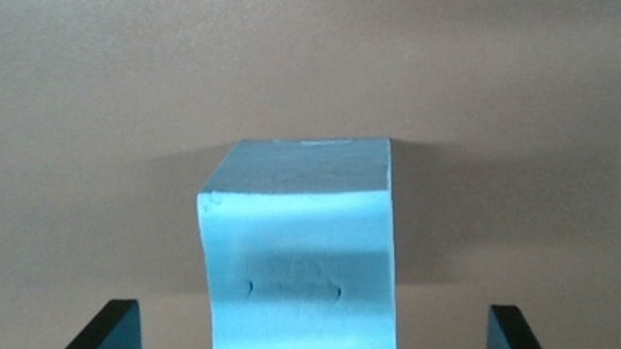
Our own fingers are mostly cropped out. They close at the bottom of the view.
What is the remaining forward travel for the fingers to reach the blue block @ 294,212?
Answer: Roughly 1.5 centimeters.
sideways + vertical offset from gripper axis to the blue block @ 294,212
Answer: Shift 0.7 centimeters to the left and 3.2 centimeters up.
